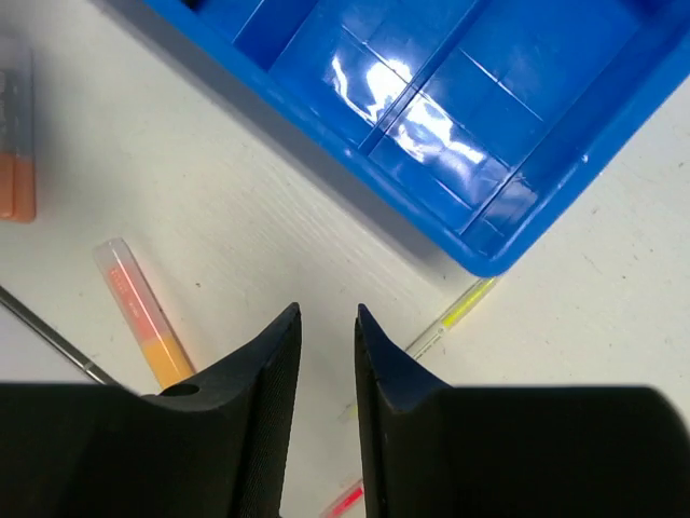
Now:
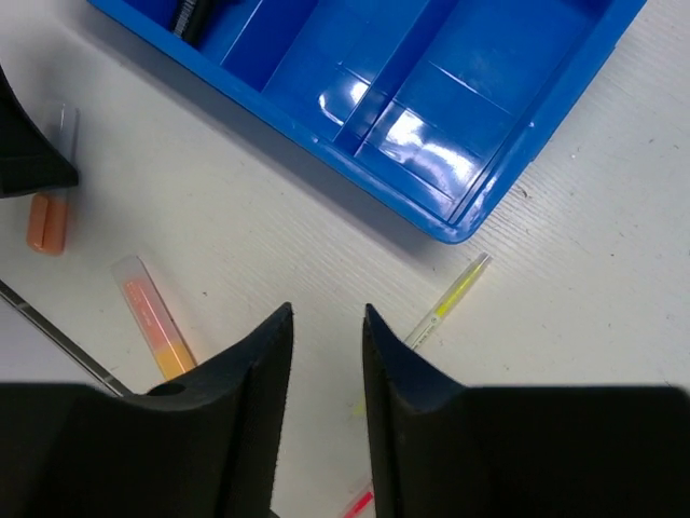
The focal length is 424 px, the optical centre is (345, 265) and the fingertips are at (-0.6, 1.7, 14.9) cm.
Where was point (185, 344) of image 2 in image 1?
[175, 337]
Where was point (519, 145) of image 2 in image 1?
[566, 180]
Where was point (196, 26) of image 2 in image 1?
out of view
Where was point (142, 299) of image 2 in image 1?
[129, 288]
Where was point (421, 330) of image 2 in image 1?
[426, 340]
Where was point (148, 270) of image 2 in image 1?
[134, 256]
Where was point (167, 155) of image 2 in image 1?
[159, 128]
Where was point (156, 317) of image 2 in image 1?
[144, 308]
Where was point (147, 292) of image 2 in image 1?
[134, 281]
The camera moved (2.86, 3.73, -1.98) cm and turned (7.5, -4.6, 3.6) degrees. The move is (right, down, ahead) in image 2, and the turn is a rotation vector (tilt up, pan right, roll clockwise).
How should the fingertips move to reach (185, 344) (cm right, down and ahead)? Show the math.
Match in image 1: (175, 337)
Lens distortion: small
With the camera's turn undone = (175, 337) rotated by (-7.5, 4.6, -3.6) degrees = (215, 402)
Shift in y = 402 - 344 = 58 px
Pixels from centre = 402 - 265 = 137 px
Depth = (focal length · move down - pixels from centre · move ahead) / shift = (424 · 3.73 - 137 · (-1.98)) / 58 = (1581.52 - (-271.26)) / 58 = 1852.78 / 58 = 31.9 cm
Right of the camera = (x - centre x) · depth / focal length = (185 - 345) · 31.9 / 424 = -12.0 cm
Down from the camera = (y - centre y) · depth / focal length = (344 - 265) · 31.9 / 424 = 5.9 cm
Offset = (right, down, depth) - fingertips = (-12.0, 5.9, 31.9) - (-0.6, 1.7, 14.9) = (-11.4, 4.2, 17.0) cm
Between the fingers? no
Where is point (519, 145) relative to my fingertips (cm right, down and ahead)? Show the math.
Match in image 1: (566, 180)
Lens distortion: small
With the camera's turn undone = (566, 180) rotated by (-7.5, 4.6, -3.6) degrees = (602, 219)
Shift in x = 602 - 519 = 83 px
Pixels from centre = 602 - 345 = 257 px
Depth = (focal length · move right - pixels from centre · move ahead) / shift = (424 · 2.86 - 257 · (-1.98)) / 83 = (1212.64 - (-508.86)) / 83 = 1721.5 / 83 = 20.7 cm
Right of the camera = (x - centre x) · depth / focal length = (519 - 345) · 20.7 / 424 = 8.5 cm
Down from the camera = (y - centre y) · depth / focal length = (145 - 265) · 20.7 / 424 = -5.9 cm
Offset = (right, down, depth) - fingertips = (8.5, -5.9, 20.7) - (-0.6, 1.7, 14.9) = (9.1, -7.6, 5.8) cm
Between the fingers? no
